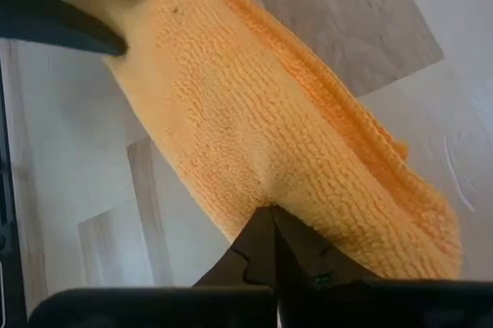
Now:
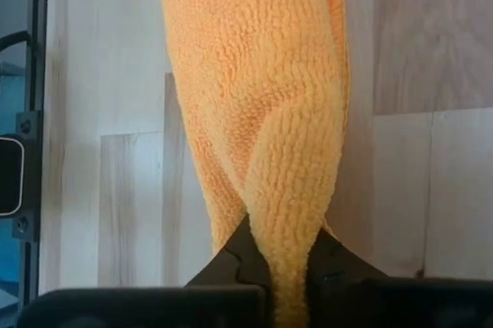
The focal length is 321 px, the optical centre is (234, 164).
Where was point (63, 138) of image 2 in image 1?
[40, 240]
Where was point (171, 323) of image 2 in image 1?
on the gripper
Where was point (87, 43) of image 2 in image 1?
[50, 147]
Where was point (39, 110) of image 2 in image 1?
[12, 222]
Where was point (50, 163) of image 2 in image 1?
[31, 270]
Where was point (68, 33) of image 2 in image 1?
[30, 144]
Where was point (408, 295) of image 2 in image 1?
on the gripper
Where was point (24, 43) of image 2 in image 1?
out of view
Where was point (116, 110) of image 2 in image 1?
[88, 196]
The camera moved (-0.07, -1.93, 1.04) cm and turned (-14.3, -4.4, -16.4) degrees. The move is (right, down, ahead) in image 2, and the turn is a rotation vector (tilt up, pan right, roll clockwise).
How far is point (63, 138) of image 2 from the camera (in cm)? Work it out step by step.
Same point in image 1: (40, 240)
Lens distortion: small
With the camera's turn undone = (40, 240) rotated by (14.3, 4.4, 16.4) degrees = (71, 107)
Disparity in y = 107 - 138 = -31 px
Pixels from centre = 107 - 164 = -57 px
Depth = (focal length * move down - pixels from centre * move ahead) / disparity = (321 * (-1.93) - (-57) * 1.04) / (-31) = (-619.53 - (-59.28)) / (-31) = -560.25 / (-31) = 18.1 cm
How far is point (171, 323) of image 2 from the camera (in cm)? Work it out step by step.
Same point in image 1: it moves with the camera, so can't triangulate
Depth: about 3.5 cm
